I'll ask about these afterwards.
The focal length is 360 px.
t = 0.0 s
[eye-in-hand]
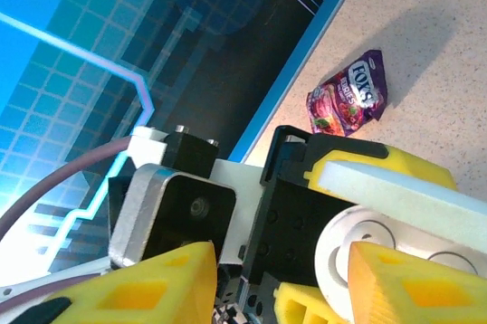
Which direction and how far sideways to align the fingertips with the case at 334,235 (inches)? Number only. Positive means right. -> 0.7
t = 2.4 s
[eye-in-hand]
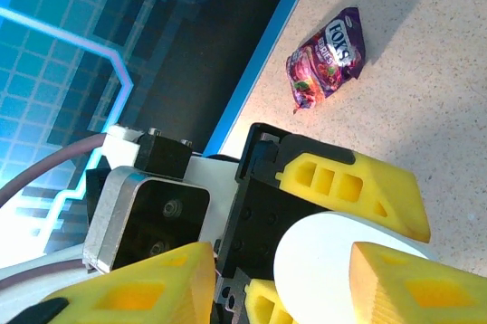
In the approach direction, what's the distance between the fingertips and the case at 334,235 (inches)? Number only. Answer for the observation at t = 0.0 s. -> 1.0
